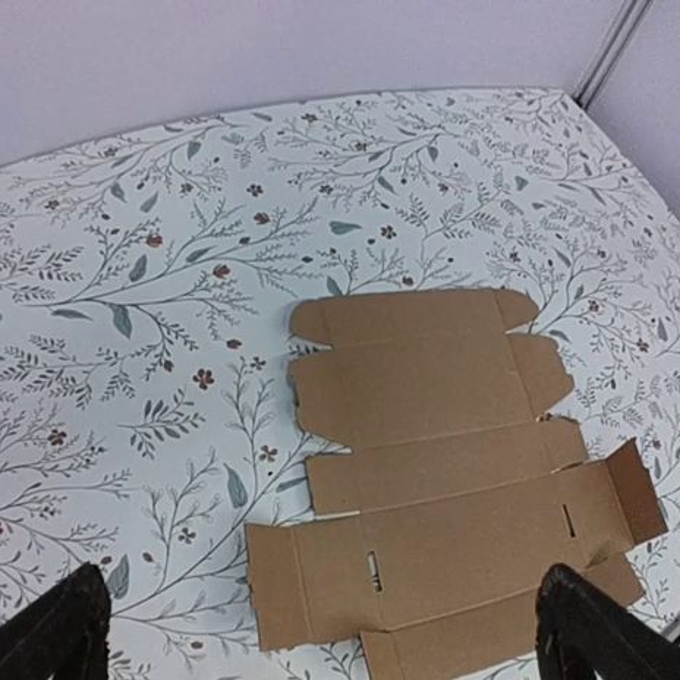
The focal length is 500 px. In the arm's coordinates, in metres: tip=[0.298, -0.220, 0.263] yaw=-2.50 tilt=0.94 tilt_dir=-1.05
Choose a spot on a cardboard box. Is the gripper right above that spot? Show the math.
Cardboard box: at (471, 494)
Spot straight below the gripper: (265, 594)
Error right in the image ≈ 0.162 m
Error up in the image ≈ 0.075 m
Image right, in the arm's axes = (cos(yaw), sin(yaw)) = (cos(-2.50), sin(-2.50)) = (-0.801, -0.598)
Image up, in the arm's axes = (-sin(yaw), cos(yaw)) = (0.598, -0.801)
Move = error right × image right + error up × image up = 0.162 × (-0.801, -0.598) + 0.075 × (0.598, -0.801) = (-0.085, -0.157) m
Target = tip + move = (0.298, -0.220) + (-0.085, -0.157) = (0.213, -0.377) m
Distance to move = √((-0.085)² + (-0.157)²) = 0.179 m
Lined up (within 0.02 m)? 0.179 ≥ 0.02, so no
